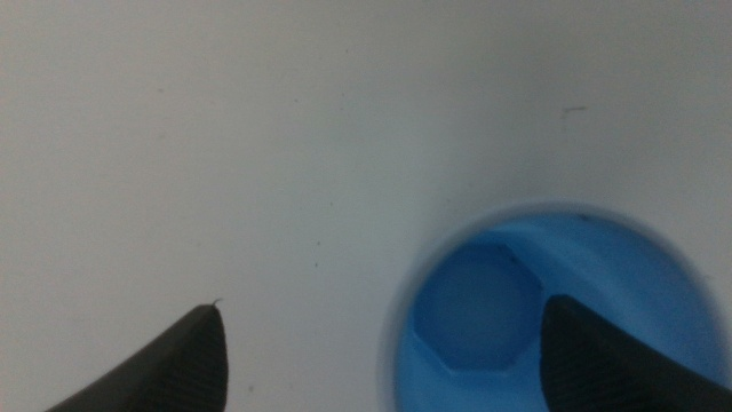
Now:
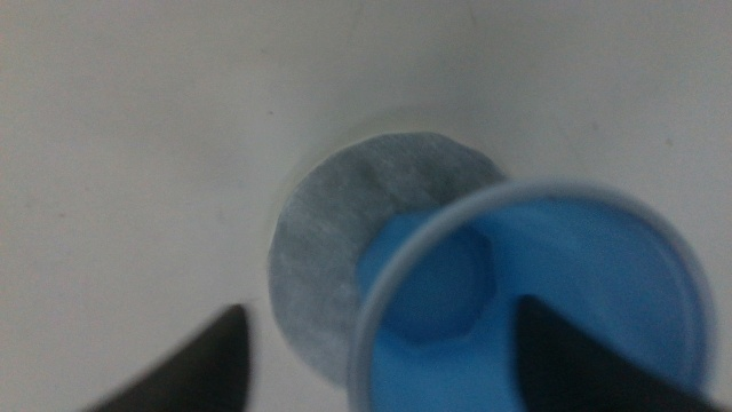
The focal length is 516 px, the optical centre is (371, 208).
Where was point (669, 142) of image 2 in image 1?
out of view
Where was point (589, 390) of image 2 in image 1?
on the gripper
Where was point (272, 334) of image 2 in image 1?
out of view
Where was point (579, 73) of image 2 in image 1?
out of view
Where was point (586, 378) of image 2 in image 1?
on the gripper
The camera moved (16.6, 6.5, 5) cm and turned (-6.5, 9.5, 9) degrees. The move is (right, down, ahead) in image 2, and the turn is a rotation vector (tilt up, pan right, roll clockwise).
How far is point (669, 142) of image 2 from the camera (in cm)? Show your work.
In image 1: out of view, so can't triangulate
Estimated depth ≈ 18.3 cm
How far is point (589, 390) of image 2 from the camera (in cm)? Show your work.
In image 1: it moves with the camera, so can't triangulate
Estimated depth ≈ 8.1 cm
